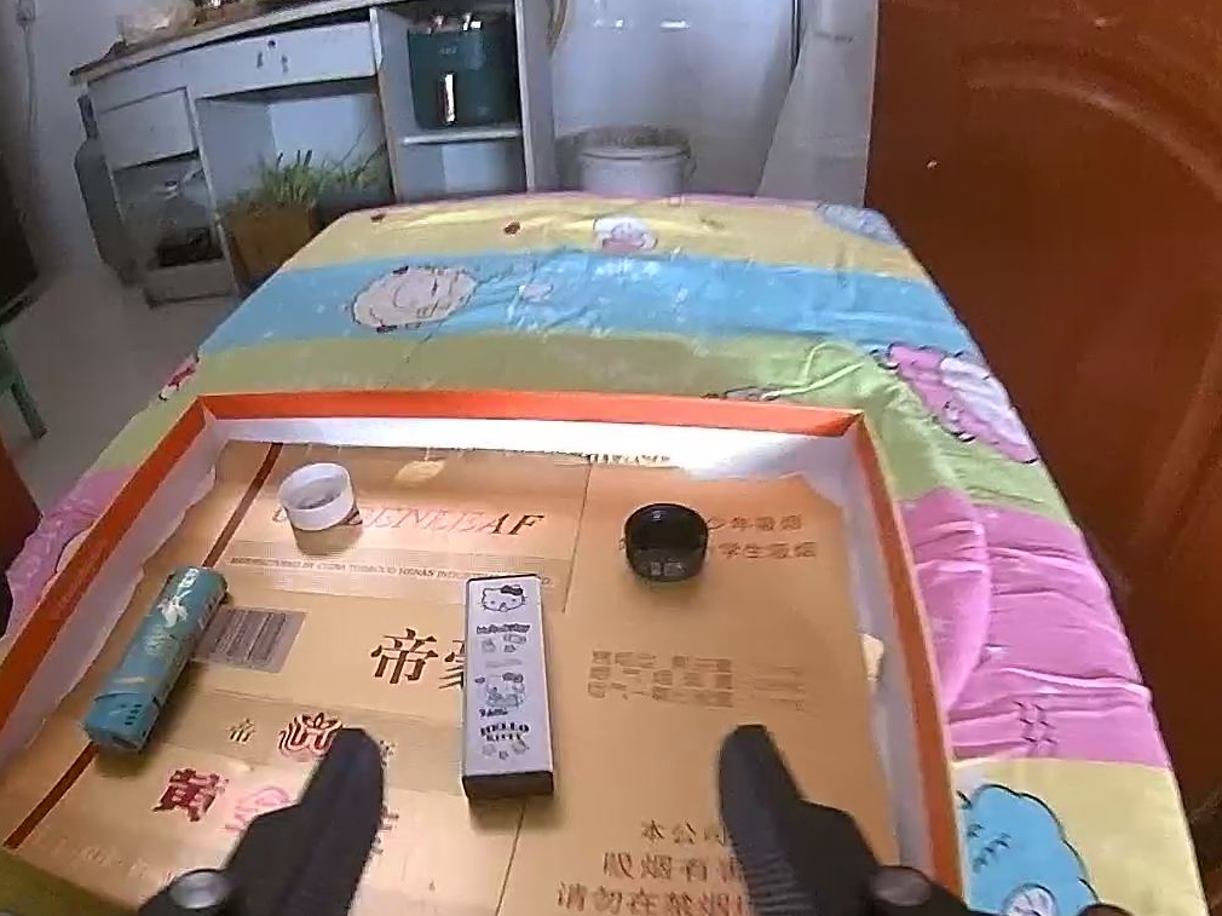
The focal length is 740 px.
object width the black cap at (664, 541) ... 0.030 metres.
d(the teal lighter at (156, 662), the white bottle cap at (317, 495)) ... 0.097 metres.
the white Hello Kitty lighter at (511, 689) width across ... 0.025 metres.
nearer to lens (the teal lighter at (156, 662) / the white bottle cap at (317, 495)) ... The teal lighter.
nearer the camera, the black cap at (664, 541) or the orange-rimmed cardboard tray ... The orange-rimmed cardboard tray.
